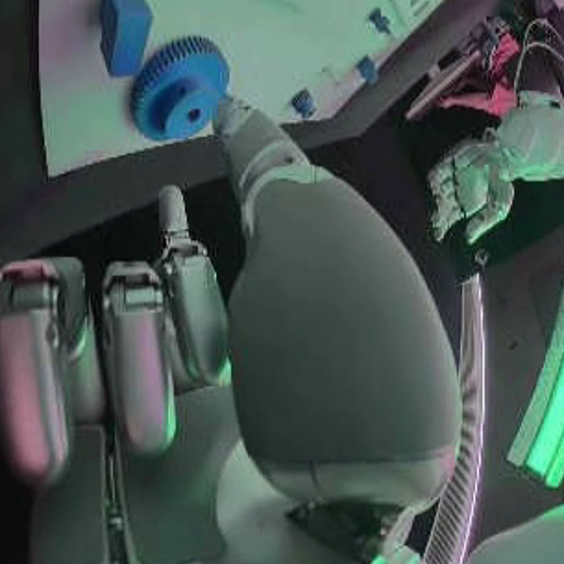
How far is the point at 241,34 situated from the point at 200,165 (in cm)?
14.2

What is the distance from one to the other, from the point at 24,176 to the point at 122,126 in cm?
6.5

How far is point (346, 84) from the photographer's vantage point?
0.937ft

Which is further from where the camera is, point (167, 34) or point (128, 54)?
point (167, 34)

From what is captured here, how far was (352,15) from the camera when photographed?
0.16 m

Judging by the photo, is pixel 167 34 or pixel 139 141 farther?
pixel 139 141

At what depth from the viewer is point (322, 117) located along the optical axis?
34.8cm

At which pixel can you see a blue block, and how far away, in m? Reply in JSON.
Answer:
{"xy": [124, 21], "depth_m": 0.047}

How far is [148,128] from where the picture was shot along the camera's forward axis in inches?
4.49

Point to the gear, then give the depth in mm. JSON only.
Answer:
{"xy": [182, 89], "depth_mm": 102}

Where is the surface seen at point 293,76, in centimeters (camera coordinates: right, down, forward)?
(1.5, -14.6, 19.4)

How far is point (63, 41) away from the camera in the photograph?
0.164ft

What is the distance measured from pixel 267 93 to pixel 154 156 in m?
0.11

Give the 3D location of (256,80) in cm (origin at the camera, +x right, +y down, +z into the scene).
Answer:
(-1.7, -12.3, 16.5)

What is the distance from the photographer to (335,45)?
0.608ft

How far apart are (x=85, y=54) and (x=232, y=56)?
9.0 cm

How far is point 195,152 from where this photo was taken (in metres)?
0.21

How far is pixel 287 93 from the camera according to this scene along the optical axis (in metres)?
0.21
